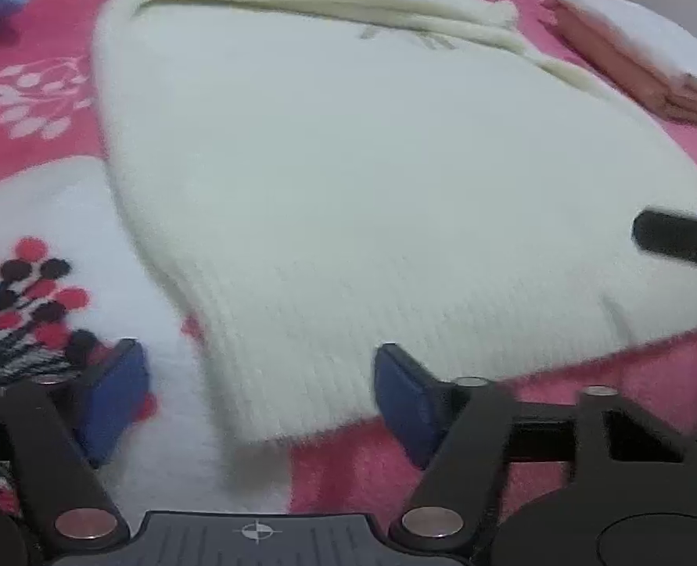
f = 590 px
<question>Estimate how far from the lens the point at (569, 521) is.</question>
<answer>6 cm</answer>
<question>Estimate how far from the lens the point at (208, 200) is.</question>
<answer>21 cm</answer>
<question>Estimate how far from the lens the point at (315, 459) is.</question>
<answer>17 cm</answer>
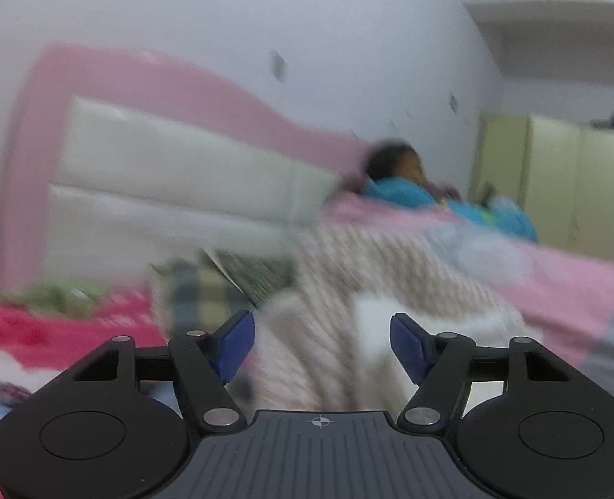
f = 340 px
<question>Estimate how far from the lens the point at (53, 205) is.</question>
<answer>53 cm</answer>
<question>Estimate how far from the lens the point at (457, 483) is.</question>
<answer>4 cm</answer>
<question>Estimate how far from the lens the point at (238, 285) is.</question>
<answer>66 cm</answer>
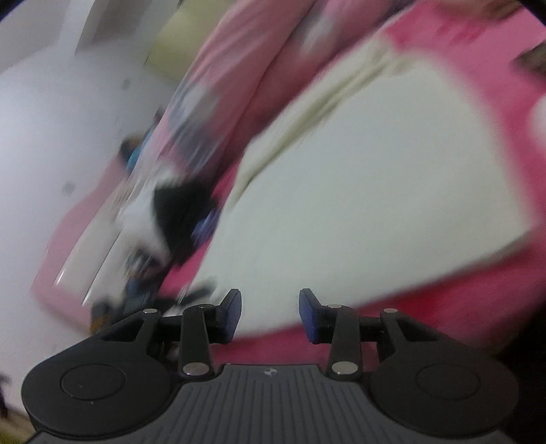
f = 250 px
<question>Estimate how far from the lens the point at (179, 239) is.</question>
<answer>62 cm</answer>
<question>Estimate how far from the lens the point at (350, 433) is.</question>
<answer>4 cm</answer>
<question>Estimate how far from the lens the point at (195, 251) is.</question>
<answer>57 cm</answer>
